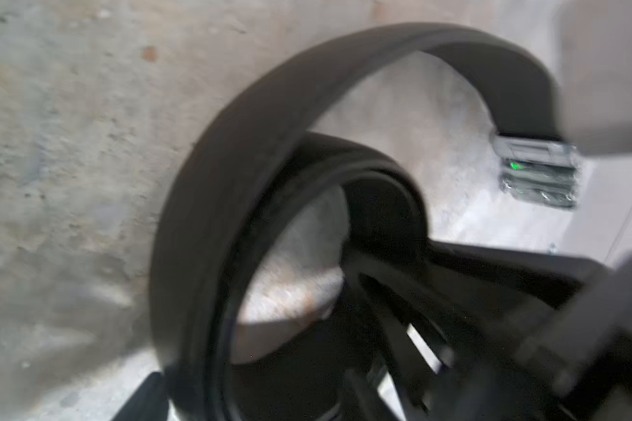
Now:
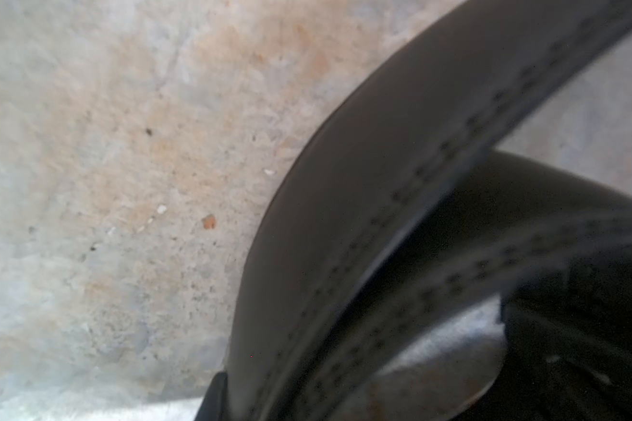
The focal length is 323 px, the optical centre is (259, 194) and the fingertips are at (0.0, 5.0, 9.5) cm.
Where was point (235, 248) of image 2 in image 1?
[166, 94]
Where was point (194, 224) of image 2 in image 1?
[133, 48]
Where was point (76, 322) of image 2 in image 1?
out of view
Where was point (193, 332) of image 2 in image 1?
[98, 178]
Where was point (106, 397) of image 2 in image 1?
out of view
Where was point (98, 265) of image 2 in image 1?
[3, 46]
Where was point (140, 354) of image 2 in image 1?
[23, 188]
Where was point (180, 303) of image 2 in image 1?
[93, 136]
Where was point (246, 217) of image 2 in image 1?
[183, 64]
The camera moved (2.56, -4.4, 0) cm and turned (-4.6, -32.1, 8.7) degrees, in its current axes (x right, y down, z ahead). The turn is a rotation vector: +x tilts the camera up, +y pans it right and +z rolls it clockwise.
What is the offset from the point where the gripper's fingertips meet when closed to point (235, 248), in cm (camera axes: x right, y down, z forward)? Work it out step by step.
In image 1: (166, 94)
Lens distortion: small
With the camera's turn undone = (166, 94) rotated by (4.6, 32.1, -8.7) degrees = (335, 67)
Parallax in y = 67 - 248 = -181 px
Pixels from centre = 67 - 194 = -127 px
Depth = (focal length * move down - pixels from centre * move ahead) / parallax = (323 * (-4.4) - (-127) * 0) / (-181) = (-1421.2 - 0) / (-181) = -1421.2 / (-181) = 7.9 cm
Right of the camera = (x - centre x) * depth / focal length = (235 - 259) * 7.9 / 323 = -0.6 cm
Down from the camera = (y - centre y) * depth / focal length = (248 - 194) * 7.9 / 323 = 1.3 cm
Offset = (right, down, depth) - fingertips = (-0.6, 1.3, 7.9) - (0.0, 5.0, 9.5) = (-0.6, -3.7, -1.6) cm
If I closed now, would that point be between the fingertips? no
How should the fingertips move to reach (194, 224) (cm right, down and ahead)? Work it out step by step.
In image 1: (133, 48)
Lens distortion: small
With the camera's turn undone = (133, 48) rotated by (4.6, 32.1, -8.7) degrees = (297, 34)
Parallax in y = 34 - 224 = -190 px
Pixels from centre = 34 - 194 = -160 px
Depth = (focal length * move down - pixels from centre * move ahead) / parallax = (323 * (-4.4) - (-160) * 0) / (-190) = (-1421.2 - 0) / (-190) = -1421.2 / (-190) = 7.5 cm
Right of the camera = (x - centre x) * depth / focal length = (194 - 259) * 7.5 / 323 = -1.5 cm
Down from the camera = (y - centre y) * depth / focal length = (224 - 194) * 7.5 / 323 = 0.7 cm
Offset = (right, down, depth) - fingertips = (-1.5, 0.7, 7.5) - (0.0, 5.0, 9.5) = (-1.5, -4.3, -2.0) cm
If I closed now, would that point be between the fingertips? no
